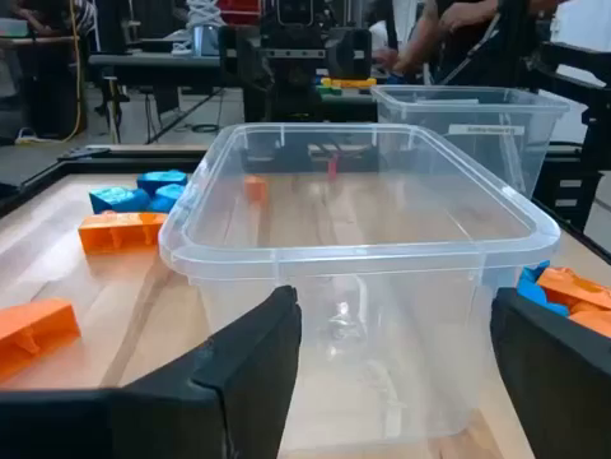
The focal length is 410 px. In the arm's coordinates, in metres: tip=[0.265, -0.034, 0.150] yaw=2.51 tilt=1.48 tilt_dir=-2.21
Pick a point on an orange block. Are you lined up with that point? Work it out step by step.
Orange block: at (1, 339)
Spot straight below the gripper: below the picture
Error right in the picture ≈ -0.253 m
Error up in the picture ≈ 0.134 m
Picture right, in the arm's axes = (cos(yaw), sin(yaw)) = (cos(2.51), sin(2.51)) = (-0.807, 0.590)
Picture up, in the arm's axes = (-sin(yaw), cos(yaw)) = (-0.590, -0.807)
Move = error right · picture right + error up · picture up = -0.253 · (-0.807, 0.590) + 0.134 · (-0.590, -0.807) = (0.125, -0.257) m
New position = tip + move = (0.265, -0.034) + (0.125, -0.257) = (0.390, -0.291) m
Length of the move = √(0.125² + (-0.257)²) = 0.286 m
Lined up (within 0.02 m)? 0.286 ≥ 0.02, so no
